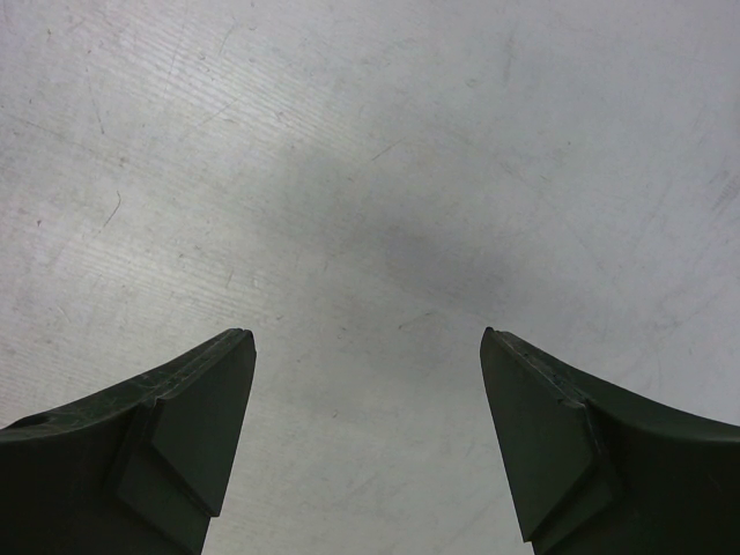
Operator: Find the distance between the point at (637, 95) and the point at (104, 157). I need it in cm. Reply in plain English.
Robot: Just about 29.2 centimetres.
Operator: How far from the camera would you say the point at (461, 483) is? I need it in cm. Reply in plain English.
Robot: About 30.7 centimetres from the camera.
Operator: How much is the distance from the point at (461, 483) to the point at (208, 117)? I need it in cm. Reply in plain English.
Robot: About 27.5 centimetres, straight-line.
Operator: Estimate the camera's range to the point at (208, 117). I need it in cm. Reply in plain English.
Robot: Its depth is about 23.0 centimetres.
